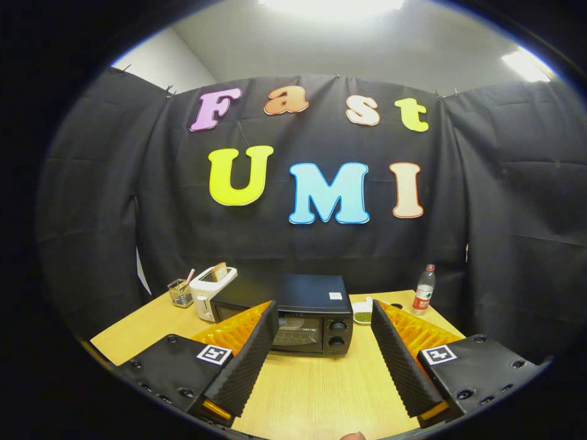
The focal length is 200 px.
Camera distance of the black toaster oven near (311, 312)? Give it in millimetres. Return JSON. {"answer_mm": 379}
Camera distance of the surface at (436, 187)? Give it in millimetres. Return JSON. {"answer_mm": 839}
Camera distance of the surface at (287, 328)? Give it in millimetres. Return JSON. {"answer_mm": 394}
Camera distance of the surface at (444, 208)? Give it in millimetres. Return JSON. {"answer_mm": 812}
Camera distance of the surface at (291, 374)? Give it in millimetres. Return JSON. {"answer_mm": 319}
